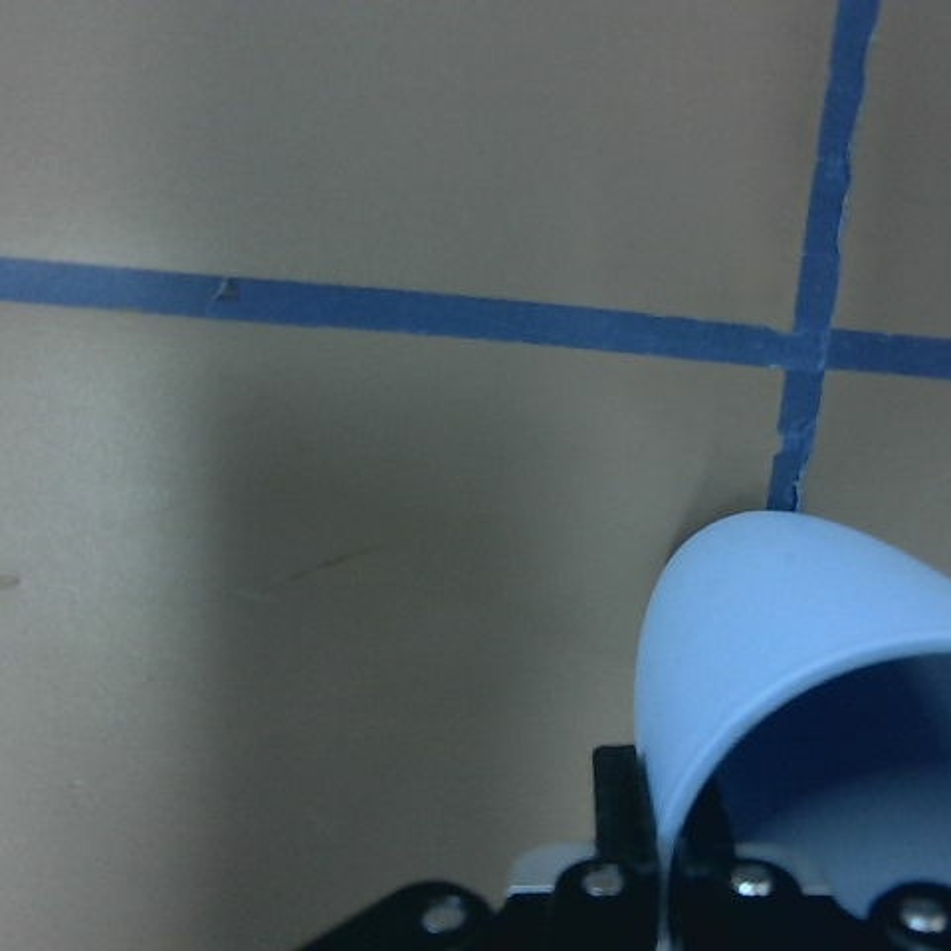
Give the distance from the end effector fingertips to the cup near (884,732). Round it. The separation between the fingertips and the cup near (884,732) measures 8 centimeters.
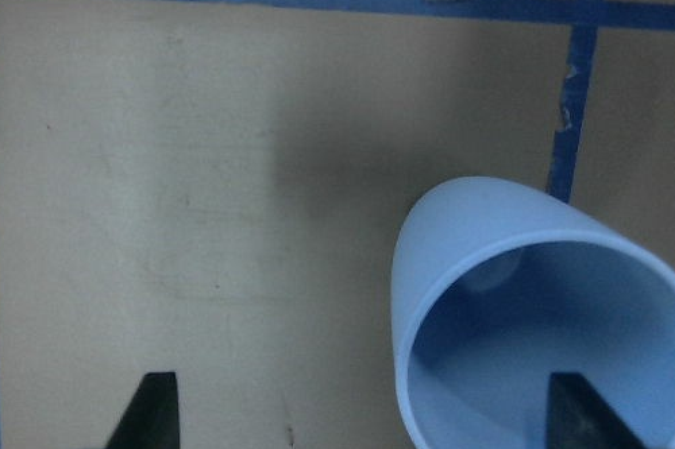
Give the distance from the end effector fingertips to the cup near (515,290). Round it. The separation between the fingertips and the cup near (515,290) measures 12 centimeters.
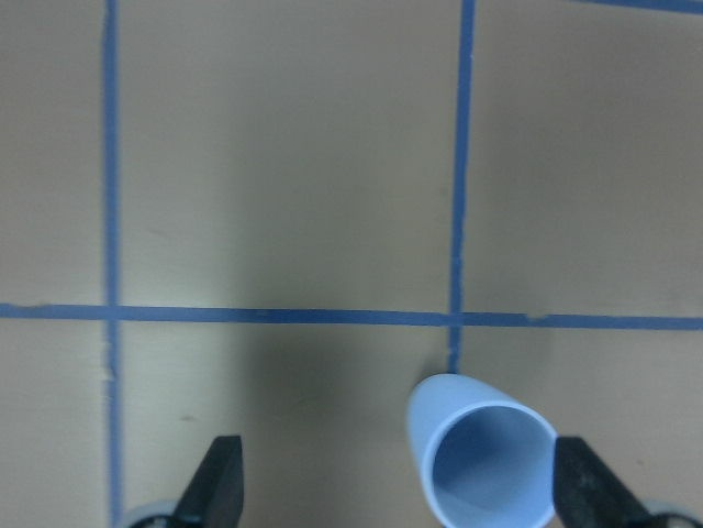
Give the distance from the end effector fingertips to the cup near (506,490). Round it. The separation between the fingertips and the cup near (506,490) measures 20 centimeters.
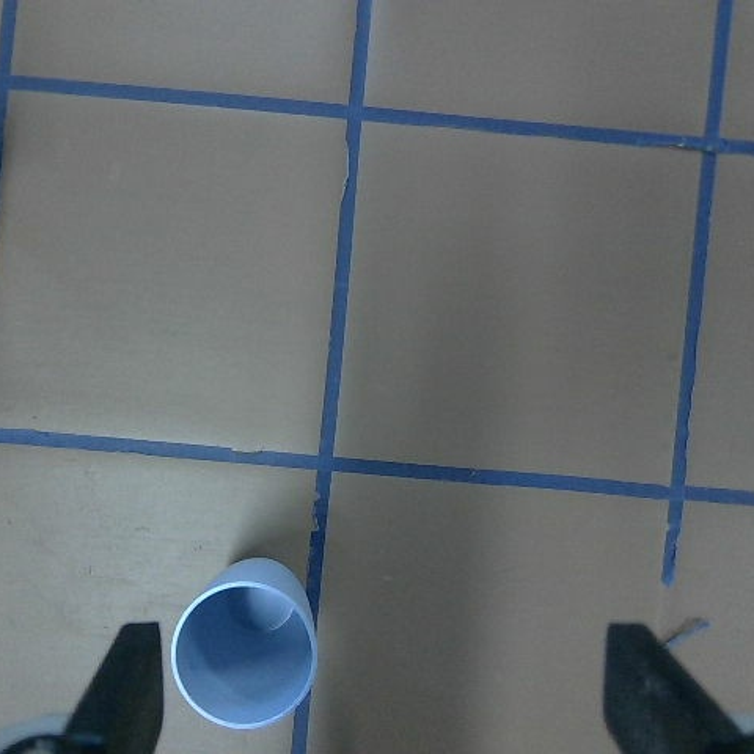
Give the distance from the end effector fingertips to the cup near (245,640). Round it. The separation between the fingertips and the cup near (245,640) measures 35 centimeters.
